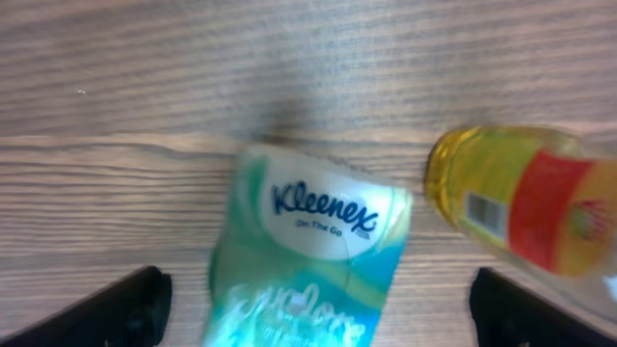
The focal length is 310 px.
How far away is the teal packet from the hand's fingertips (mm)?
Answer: 18mm.
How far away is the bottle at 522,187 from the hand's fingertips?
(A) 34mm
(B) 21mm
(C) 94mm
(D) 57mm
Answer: C
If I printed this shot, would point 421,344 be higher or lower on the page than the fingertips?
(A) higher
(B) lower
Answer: B
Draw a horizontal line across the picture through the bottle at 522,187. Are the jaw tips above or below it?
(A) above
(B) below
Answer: B
